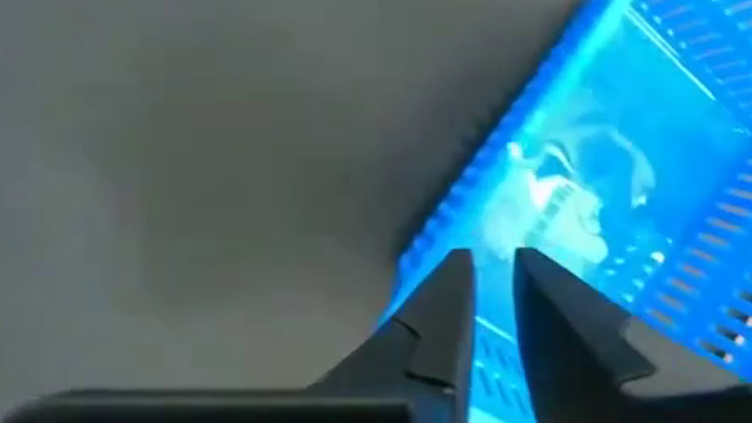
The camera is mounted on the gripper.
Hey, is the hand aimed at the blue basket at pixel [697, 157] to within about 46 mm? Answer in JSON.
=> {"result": false}
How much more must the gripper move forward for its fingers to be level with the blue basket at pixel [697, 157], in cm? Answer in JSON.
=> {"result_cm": 9.6}
